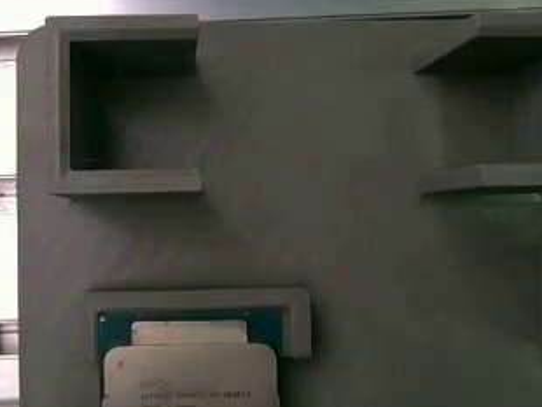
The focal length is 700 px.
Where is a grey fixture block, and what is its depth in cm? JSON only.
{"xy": [528, 84], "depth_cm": 17.8}
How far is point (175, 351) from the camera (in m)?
0.17
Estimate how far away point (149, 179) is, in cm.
14.7
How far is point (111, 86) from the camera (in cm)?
18.9
